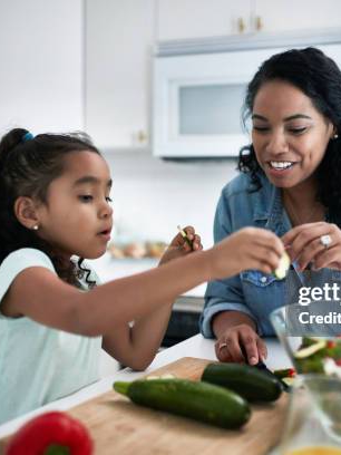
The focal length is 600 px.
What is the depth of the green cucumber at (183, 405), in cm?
84.4
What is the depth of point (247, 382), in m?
0.92
